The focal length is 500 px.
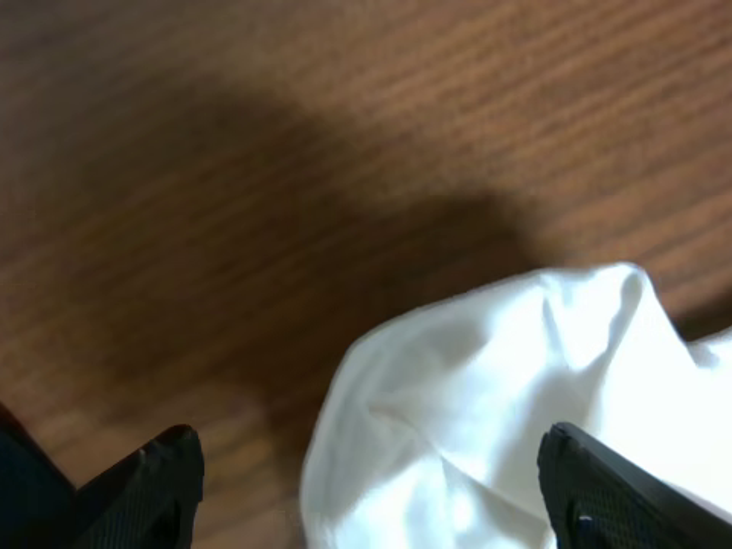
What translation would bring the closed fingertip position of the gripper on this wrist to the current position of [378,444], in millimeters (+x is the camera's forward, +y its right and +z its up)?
(27, 3, -8)

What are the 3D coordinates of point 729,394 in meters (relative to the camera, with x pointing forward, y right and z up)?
(0.136, 0.102, -0.034)

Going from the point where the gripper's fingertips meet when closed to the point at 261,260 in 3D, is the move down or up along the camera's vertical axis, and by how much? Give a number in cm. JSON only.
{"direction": "up", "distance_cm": 3.8}

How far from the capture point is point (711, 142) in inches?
5.76

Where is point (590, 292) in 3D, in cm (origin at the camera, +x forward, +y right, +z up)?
(10.4, 4.8, -0.4)

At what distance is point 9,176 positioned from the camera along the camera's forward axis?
0.146 m

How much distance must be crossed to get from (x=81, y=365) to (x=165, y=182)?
5.8 centimetres

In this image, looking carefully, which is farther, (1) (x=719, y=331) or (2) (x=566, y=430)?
(1) (x=719, y=331)

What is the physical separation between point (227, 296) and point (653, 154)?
133 millimetres

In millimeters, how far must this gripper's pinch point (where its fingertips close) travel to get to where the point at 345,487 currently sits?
33

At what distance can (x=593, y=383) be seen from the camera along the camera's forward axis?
4.21 inches

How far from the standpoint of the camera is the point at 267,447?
0.143m

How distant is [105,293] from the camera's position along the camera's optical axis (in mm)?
144

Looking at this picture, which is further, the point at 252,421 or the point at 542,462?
the point at 252,421

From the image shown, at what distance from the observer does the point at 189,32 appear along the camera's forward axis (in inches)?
5.78

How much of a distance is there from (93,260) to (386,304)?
0.086 meters

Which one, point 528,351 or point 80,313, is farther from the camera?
point 80,313

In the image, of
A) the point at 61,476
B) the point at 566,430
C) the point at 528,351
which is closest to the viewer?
the point at 566,430

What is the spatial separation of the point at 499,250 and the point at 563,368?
0.045 metres

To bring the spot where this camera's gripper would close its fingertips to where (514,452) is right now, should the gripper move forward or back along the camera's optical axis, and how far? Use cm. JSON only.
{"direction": "forward", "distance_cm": 2.9}

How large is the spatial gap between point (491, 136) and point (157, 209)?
3.96 inches

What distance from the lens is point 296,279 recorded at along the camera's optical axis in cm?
14.5

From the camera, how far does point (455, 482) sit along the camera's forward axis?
13.0 centimetres

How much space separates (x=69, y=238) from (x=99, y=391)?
4.5 centimetres

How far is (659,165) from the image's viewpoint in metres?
0.146

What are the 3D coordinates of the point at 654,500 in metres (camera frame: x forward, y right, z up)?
(0.062, 0.037, -0.029)

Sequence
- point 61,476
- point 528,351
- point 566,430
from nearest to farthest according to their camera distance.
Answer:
point 566,430
point 528,351
point 61,476
